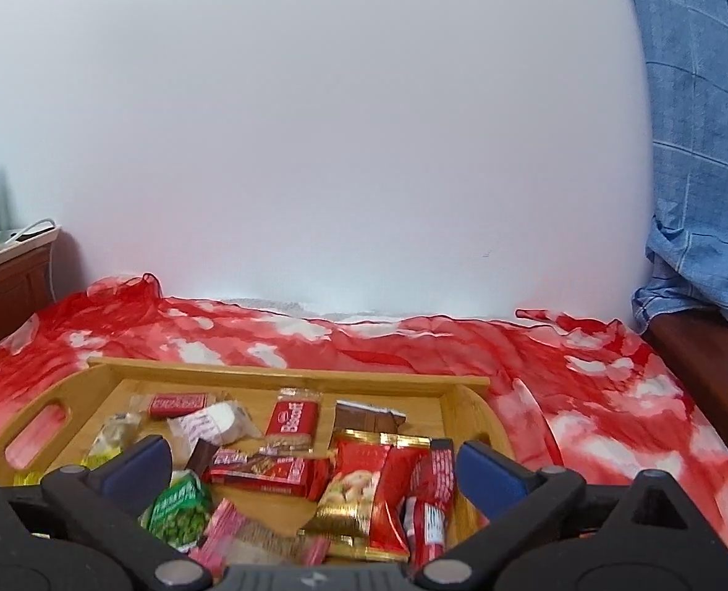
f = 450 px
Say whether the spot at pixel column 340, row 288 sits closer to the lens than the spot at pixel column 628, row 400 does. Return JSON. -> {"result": false}
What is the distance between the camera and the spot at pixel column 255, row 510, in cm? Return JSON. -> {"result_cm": 25.6}
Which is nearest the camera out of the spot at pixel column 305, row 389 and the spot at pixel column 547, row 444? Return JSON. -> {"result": "spot at pixel column 547, row 444"}
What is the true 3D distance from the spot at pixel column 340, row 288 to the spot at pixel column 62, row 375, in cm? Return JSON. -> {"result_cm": 40.0}
